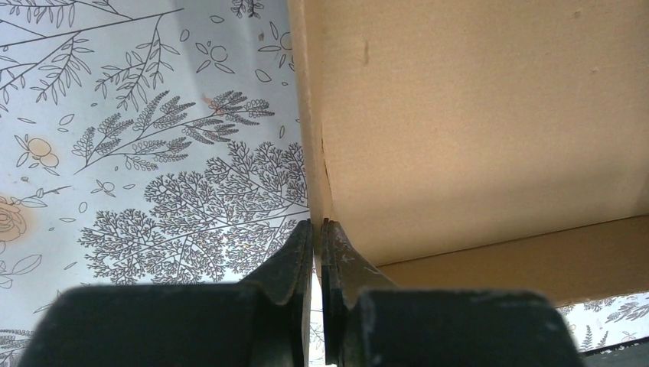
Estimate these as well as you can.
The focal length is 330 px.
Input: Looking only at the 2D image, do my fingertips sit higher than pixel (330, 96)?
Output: No.
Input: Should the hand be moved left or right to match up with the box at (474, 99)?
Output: With the gripper as reference, the box at (474, 99) sits to the right.
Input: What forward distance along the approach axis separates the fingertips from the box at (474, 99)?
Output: Counting only the direction the gripper points, the box at (474, 99) is ahead of the jaw tips by 7.6 centimetres.
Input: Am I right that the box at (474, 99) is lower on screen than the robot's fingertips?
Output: No.
